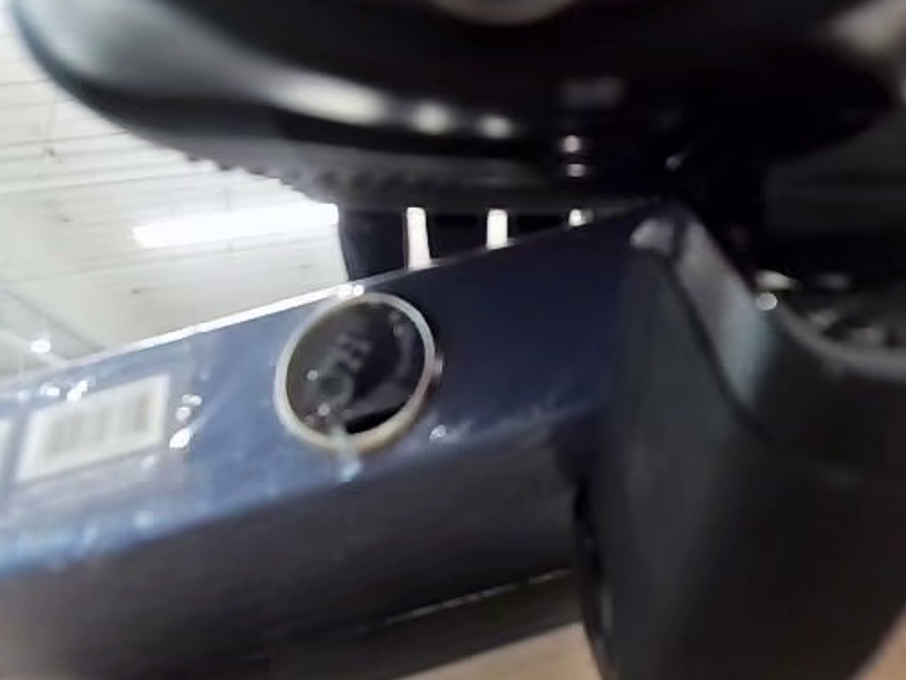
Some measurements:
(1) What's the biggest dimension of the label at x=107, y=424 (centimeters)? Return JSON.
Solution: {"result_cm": 2.0}
